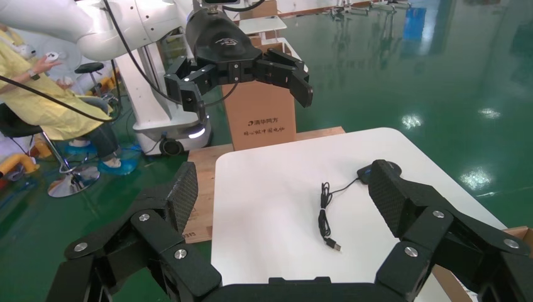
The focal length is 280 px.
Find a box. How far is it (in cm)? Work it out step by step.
Position in the image: (259, 103)
Endpoints: (227, 118), (294, 107)
Span in the image = sqrt((294 - 227)**2 + (118 - 107)**2) = 68 px
Physical span ~ 31.8 cm
Depth = focal length * physical span / span in the image = 280 * 31.8 / 68 = 130.9 cm
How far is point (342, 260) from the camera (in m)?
0.460
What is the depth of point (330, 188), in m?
0.594
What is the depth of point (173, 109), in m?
1.713
